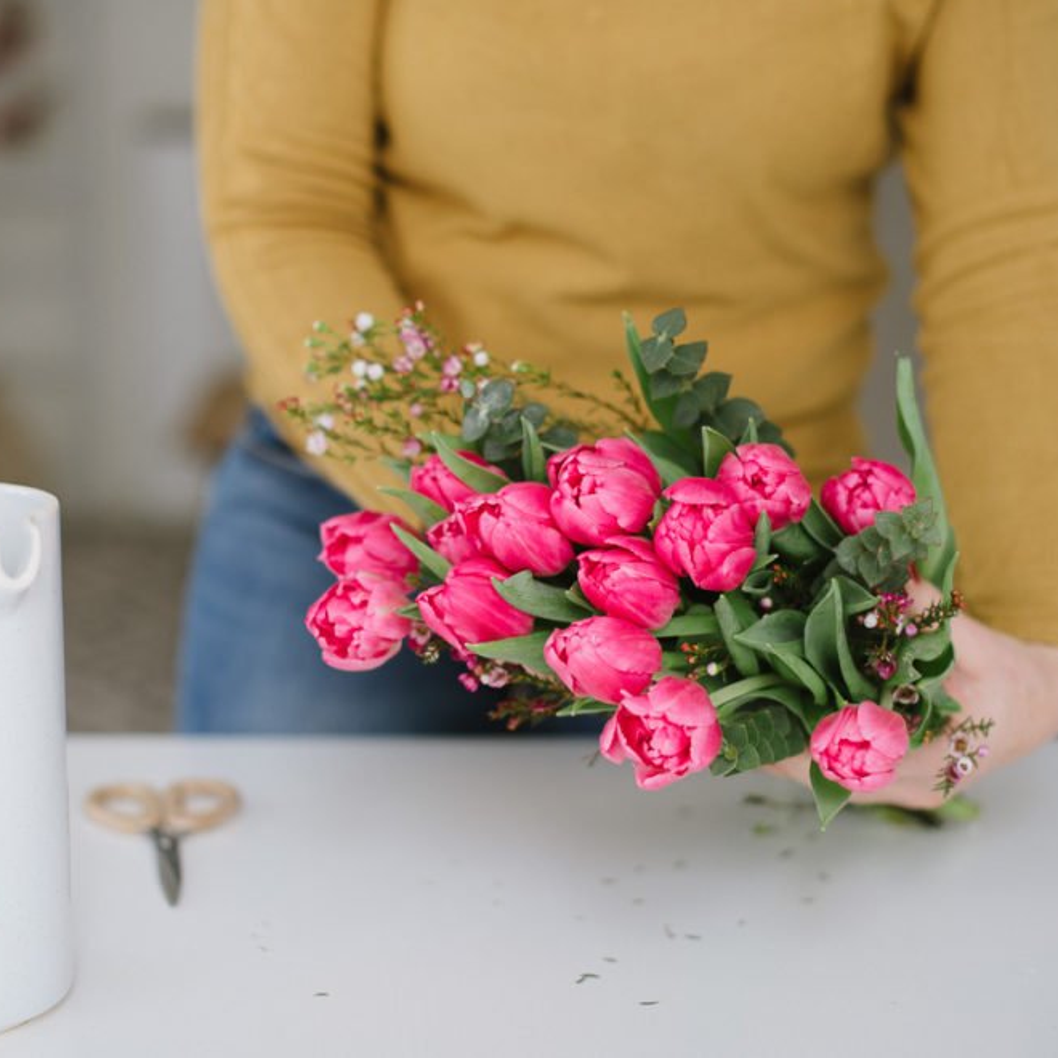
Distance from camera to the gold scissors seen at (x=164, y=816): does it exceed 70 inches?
No.
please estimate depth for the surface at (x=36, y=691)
34.3 inches.
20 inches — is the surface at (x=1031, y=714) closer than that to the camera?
No.
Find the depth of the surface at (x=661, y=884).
40.4 inches.
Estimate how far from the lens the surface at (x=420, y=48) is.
48.1 inches.
